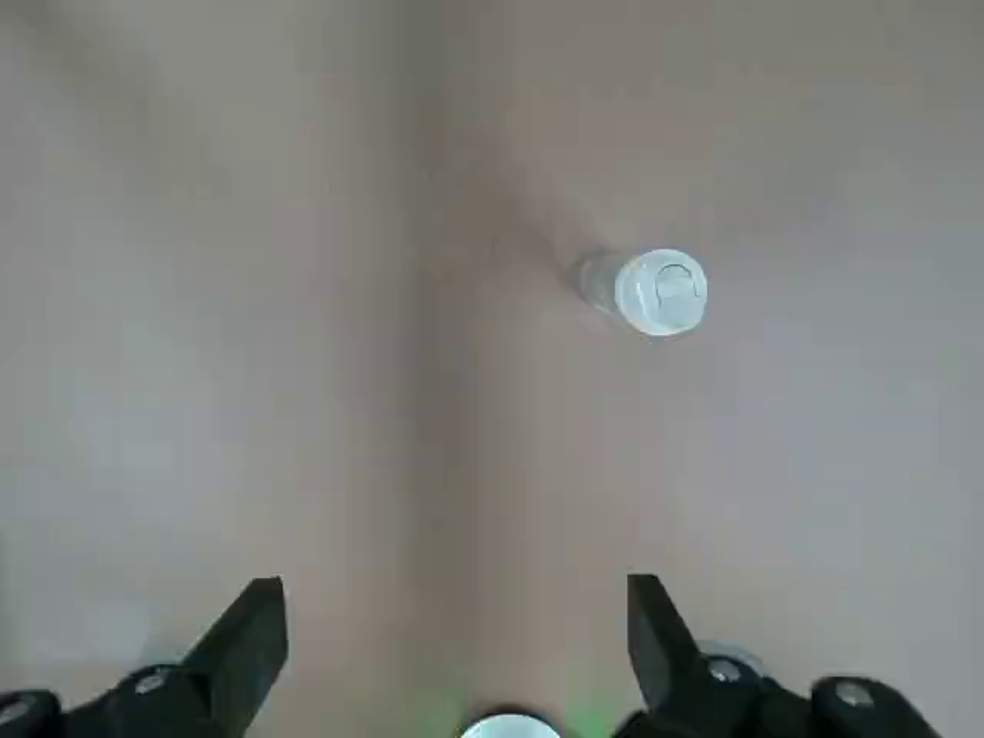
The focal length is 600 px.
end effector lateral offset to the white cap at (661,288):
right 11.5 cm
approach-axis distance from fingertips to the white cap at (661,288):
23.8 cm
